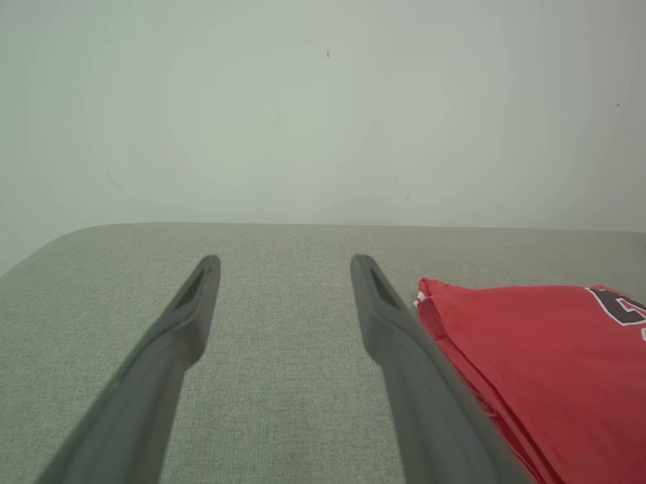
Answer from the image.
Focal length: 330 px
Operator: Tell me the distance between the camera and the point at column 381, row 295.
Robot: I'd estimate 3.6 inches.
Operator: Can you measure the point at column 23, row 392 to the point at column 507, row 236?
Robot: I'd say 23.4 inches.
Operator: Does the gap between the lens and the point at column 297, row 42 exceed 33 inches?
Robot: No
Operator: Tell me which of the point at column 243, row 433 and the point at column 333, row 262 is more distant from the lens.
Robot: The point at column 333, row 262 is the farther one.
